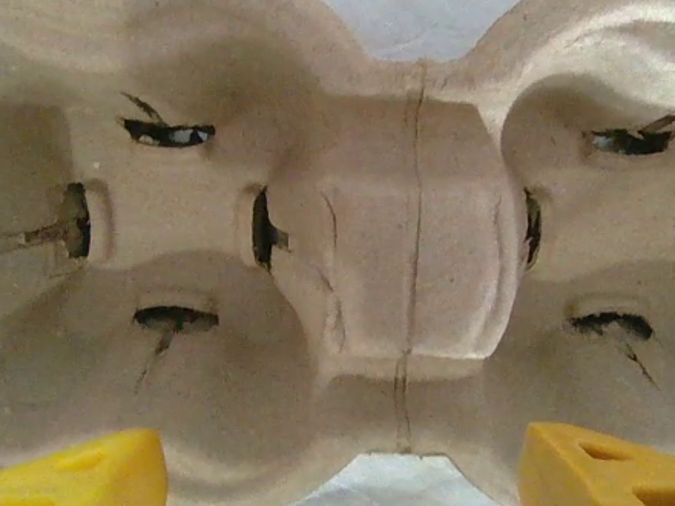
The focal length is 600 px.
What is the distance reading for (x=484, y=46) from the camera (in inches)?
4.11

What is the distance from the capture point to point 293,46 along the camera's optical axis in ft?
0.331

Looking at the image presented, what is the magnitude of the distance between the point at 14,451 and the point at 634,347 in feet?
0.461

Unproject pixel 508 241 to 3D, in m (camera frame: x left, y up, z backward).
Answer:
(-0.031, 0.002, -0.109)

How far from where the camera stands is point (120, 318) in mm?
153

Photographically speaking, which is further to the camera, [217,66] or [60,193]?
[60,193]

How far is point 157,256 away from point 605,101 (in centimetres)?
11.0

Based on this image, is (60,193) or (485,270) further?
(60,193)

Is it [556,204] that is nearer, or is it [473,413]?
[473,413]

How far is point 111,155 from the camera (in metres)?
0.146

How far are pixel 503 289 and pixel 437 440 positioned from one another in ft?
0.107

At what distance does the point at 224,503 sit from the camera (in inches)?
4.76

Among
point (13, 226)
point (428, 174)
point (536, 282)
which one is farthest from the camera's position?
point (536, 282)

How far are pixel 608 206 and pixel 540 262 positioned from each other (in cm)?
2.1

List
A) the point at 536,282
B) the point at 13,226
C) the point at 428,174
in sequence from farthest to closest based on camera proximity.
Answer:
the point at 536,282 > the point at 13,226 > the point at 428,174

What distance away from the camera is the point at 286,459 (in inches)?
4.75

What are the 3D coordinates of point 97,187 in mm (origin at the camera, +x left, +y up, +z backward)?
(59, 16, -147)

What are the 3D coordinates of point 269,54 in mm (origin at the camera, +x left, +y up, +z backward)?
(12, 35, -104)

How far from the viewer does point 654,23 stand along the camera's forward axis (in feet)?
0.328

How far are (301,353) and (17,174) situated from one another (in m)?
0.074

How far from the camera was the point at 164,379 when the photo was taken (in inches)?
5.33

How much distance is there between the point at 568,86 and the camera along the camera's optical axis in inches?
4.59

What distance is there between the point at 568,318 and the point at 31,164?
5.28 inches
